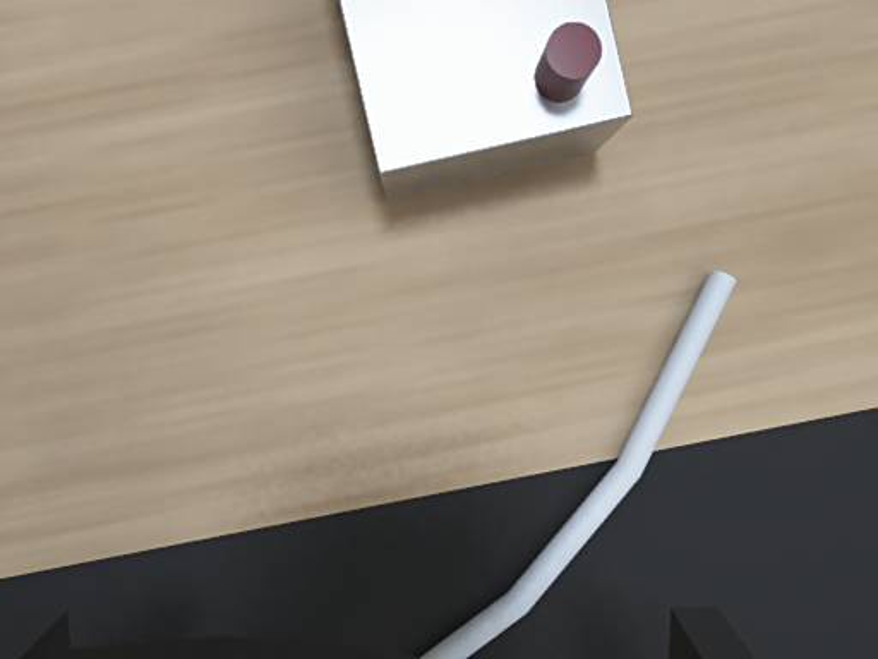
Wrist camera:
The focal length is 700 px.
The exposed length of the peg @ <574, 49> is 1.5 centimetres.
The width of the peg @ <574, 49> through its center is 1.1 centimetres.
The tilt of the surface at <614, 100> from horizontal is 0°.
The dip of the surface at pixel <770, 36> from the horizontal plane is 0°.
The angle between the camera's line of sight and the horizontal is 89°.
